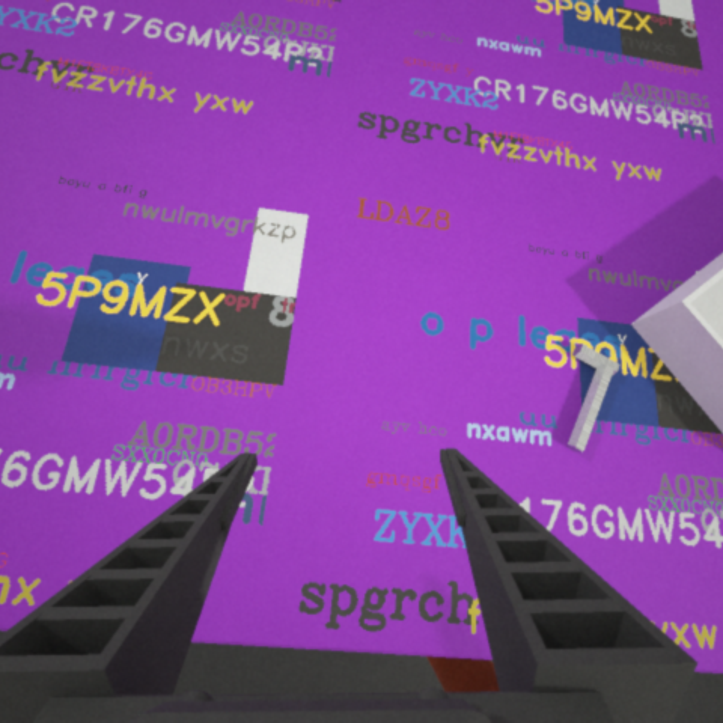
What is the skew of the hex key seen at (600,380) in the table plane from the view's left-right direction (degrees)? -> 61°
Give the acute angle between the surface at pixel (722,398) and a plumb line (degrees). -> 0°
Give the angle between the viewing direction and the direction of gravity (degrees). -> 15°
